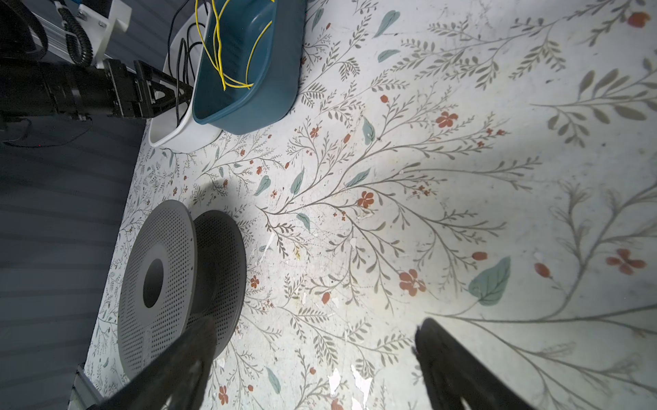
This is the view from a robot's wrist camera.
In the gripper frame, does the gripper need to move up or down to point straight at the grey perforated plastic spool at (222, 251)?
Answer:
down
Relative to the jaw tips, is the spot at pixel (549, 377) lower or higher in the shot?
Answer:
Lower.
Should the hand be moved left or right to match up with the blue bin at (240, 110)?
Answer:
left
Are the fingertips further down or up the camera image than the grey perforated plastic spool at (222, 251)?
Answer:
Down.
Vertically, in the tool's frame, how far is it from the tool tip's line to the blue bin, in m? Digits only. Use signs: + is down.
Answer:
-0.054
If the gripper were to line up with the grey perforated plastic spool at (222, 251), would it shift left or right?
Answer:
left
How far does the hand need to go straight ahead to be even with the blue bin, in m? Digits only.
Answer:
0.230
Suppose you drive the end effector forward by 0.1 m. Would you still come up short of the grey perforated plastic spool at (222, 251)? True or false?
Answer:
True.
